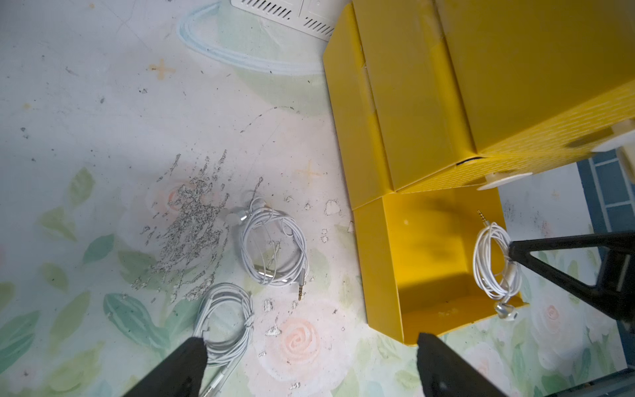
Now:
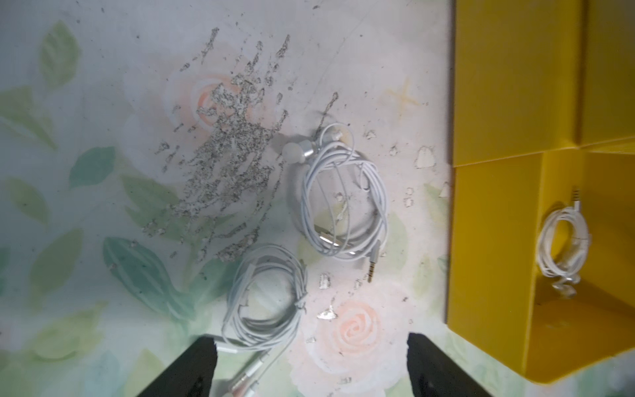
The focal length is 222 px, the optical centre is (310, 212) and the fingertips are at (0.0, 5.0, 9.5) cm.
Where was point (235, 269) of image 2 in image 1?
[199, 305]
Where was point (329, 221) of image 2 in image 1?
[266, 261]
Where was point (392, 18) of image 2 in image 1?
[293, 128]
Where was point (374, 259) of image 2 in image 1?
[301, 283]
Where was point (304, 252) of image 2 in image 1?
[250, 285]
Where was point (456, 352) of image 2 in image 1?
[388, 351]
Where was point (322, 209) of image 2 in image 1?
[260, 253]
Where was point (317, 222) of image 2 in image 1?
[256, 262]
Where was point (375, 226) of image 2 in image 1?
[299, 259]
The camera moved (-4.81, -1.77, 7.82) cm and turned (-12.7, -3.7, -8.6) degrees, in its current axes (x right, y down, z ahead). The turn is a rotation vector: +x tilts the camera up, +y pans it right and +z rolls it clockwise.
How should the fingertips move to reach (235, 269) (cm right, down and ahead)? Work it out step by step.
In image 1: (199, 305)
Lens distortion: small, but non-square pixels can throw off triangulation
Depth ≈ 14.7 cm
Right of the camera ≈ -4.9 cm
Down from the camera ≈ 3.5 cm
Offset = (right, down, depth) − fingertips = (-4.9, 3.5, 14.7) − (0.0, 5.0, 9.5) = (-4.9, -1.5, 5.2) cm
Is that point where the fingertips would close? no
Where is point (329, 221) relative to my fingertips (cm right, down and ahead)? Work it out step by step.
In image 1: (266, 261)
Lens distortion: small
With the camera's turn undone = (266, 261) rotated by (12.7, 3.7, 8.6) degrees = (279, 205)
Parallax in x = 279 − 329 = -50 px
Pixels from centre = 279 − 310 = -31 px
Depth = (focal length × move right − pixels from centre × move ahead) ÷ parallax = (222 × (-4.81) − (-31) × 7.82) ÷ (-50) = (-1067.82 − (-242.42)) ÷ (-50) = -825.4 ÷ (-50) = 16.5 cm
Right of the camera = (x − centre x) × depth ÷ focal length = (329 − 310) × 16.5 ÷ 222 = 1.4 cm
Down from the camera = (y − centre y) × depth ÷ focal length = (221 − 212) × 16.5 ÷ 222 = 0.7 cm
Offset = (right, down, depth) − fingertips = (1.4, 0.7, 16.5) − (0.0, 5.0, 9.5) = (1.4, -4.3, 7.0) cm
Is that point where the fingertips would close? no
